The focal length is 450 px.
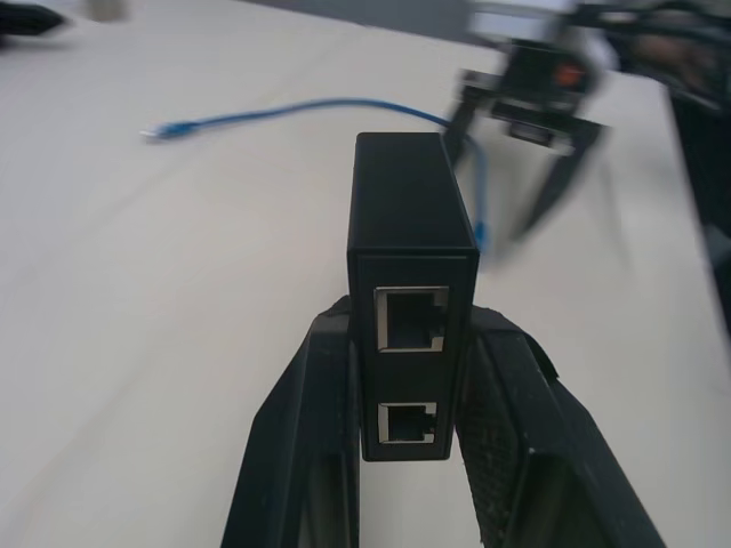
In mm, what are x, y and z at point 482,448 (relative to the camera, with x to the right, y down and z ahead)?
(19, 28, 72)

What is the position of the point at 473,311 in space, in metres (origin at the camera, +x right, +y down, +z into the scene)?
(0.020, 0.007, 0.084)

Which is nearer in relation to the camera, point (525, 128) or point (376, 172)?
point (376, 172)

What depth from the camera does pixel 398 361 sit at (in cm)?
7.9

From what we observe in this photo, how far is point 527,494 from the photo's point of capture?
60mm

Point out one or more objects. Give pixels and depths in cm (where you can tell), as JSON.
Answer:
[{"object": "blue Ethernet cable", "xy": [294, 109]}, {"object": "small black box", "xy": [410, 287], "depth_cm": 7.3}]

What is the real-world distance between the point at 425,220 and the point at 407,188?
12 millimetres

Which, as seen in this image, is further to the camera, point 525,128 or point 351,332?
point 525,128

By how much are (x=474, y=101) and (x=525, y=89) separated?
3.5cm

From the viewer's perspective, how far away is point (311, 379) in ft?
0.224

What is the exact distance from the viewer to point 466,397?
0.265ft

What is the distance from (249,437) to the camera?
0.062 m

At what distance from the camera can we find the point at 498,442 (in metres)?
0.065

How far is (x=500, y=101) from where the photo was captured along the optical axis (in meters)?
0.273

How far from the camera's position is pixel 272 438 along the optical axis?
2.40 inches

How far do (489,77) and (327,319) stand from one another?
24.7 centimetres

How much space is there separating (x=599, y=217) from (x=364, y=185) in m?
0.286

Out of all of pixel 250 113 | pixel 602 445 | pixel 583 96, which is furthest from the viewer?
pixel 250 113
